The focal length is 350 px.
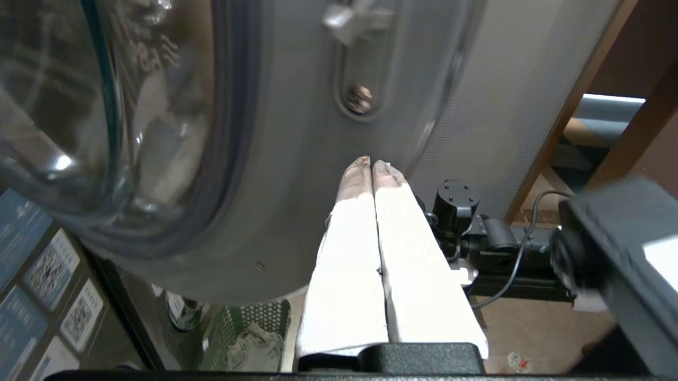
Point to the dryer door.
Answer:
(296, 132)

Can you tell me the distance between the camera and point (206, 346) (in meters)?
1.316

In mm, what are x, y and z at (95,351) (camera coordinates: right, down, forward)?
(-515, 336, 731)

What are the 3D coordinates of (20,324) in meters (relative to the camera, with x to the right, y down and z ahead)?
(-0.486, 0.201, 0.529)

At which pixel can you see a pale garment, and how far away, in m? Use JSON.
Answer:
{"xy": [256, 346], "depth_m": 1.540}

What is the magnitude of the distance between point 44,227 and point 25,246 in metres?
0.056

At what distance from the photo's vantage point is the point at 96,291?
746mm

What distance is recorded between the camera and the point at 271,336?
1.512 metres

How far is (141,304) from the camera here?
891 millimetres

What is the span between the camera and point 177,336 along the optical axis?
1.134 m

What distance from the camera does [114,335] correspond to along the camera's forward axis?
2.673 feet

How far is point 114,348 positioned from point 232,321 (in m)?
0.640

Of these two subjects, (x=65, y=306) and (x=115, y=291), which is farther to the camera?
(x=115, y=291)

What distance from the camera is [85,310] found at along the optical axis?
701 mm

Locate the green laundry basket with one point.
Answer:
(264,318)

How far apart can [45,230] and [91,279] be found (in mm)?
179

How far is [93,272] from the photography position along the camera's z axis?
2.426 feet

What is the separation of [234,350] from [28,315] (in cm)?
108.8

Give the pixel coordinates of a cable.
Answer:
(521, 251)
